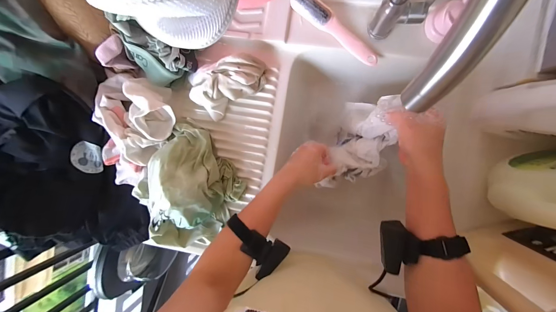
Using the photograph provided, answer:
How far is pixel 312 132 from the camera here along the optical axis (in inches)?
24.18

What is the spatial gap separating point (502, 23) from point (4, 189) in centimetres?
68.8

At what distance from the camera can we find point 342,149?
0.468m

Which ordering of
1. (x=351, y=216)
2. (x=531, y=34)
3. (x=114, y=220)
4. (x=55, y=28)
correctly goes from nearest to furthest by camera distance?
(x=531, y=34), (x=55, y=28), (x=114, y=220), (x=351, y=216)

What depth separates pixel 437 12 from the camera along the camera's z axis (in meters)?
0.385

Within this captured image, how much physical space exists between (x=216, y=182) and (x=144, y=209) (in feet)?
0.516

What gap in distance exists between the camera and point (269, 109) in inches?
18.40

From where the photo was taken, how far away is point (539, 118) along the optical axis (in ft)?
1.001

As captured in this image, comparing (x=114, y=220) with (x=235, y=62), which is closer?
(x=235, y=62)

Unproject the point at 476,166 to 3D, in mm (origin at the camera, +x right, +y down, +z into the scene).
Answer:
(343, 17, 406)

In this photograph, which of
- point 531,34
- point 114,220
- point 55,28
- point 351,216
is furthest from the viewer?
point 351,216

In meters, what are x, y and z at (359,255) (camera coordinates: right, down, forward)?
(0.190, 0.233, 0.549)

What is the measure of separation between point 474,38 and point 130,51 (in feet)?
1.628

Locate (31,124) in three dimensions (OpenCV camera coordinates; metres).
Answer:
(-0.416, -0.054, 0.398)

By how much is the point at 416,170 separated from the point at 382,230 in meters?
0.098

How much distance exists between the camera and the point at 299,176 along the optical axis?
0.395 meters

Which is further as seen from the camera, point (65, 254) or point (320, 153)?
point (65, 254)

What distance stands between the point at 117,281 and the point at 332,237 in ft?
2.857

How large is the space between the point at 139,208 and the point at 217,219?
16.0 cm

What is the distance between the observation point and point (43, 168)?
446 millimetres

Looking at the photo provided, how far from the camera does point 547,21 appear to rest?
32.1cm

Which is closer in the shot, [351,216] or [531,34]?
[531,34]

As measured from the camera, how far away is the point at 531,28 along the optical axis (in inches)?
13.20
